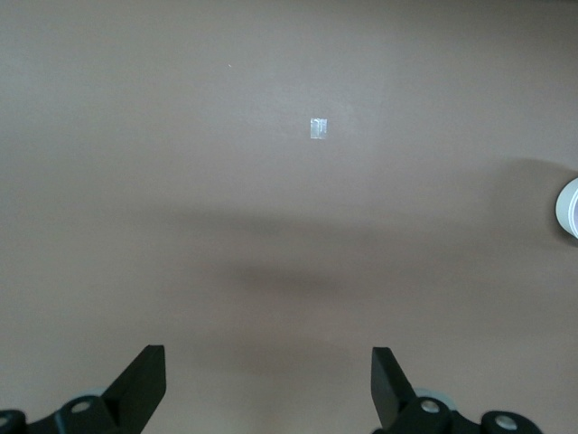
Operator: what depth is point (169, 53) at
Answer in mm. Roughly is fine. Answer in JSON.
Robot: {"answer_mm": 515}
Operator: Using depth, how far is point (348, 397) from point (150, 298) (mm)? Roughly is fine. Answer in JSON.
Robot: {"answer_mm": 392}
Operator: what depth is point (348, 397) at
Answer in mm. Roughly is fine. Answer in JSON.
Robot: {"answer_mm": 629}
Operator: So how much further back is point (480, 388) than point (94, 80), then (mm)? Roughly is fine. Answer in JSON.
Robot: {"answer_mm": 95}
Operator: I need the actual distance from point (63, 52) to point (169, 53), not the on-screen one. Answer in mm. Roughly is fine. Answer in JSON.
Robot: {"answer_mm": 159}
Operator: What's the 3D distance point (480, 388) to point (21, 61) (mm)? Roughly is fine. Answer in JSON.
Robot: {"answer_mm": 921}
